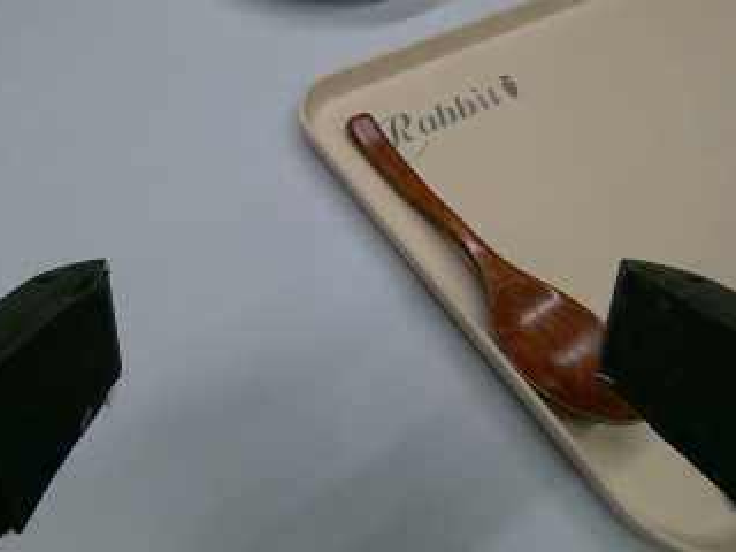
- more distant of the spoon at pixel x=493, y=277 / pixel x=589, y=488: the spoon at pixel x=493, y=277
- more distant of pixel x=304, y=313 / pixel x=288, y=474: pixel x=304, y=313
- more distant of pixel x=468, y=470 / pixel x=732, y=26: pixel x=732, y=26
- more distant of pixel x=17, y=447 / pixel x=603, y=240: pixel x=603, y=240
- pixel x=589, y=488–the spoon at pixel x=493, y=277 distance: 8.4 cm
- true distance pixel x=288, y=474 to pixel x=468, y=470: 6.3 cm
